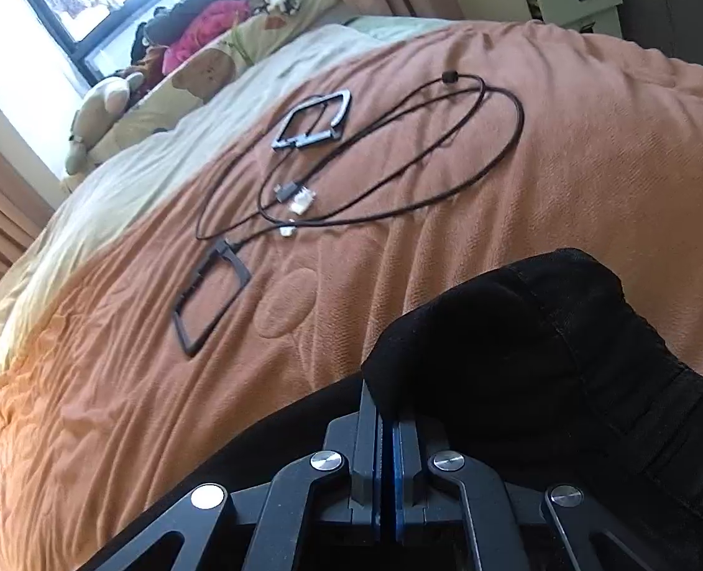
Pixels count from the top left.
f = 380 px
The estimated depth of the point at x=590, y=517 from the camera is 2.1 inches.
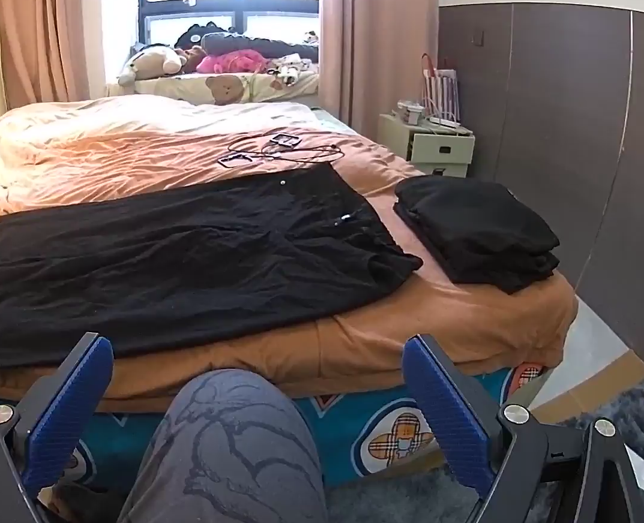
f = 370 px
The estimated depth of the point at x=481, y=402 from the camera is 3.3 inches.
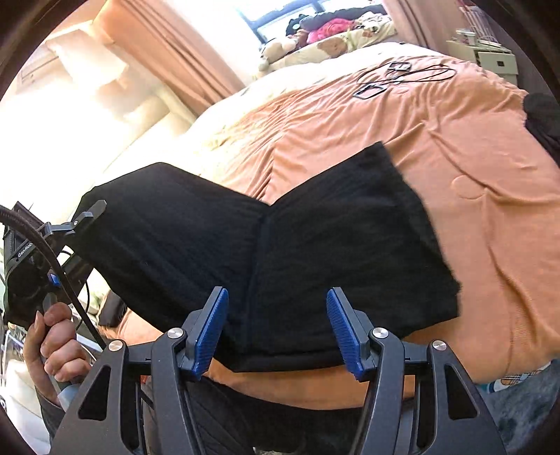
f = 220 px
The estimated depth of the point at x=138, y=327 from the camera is 16.4 inches.
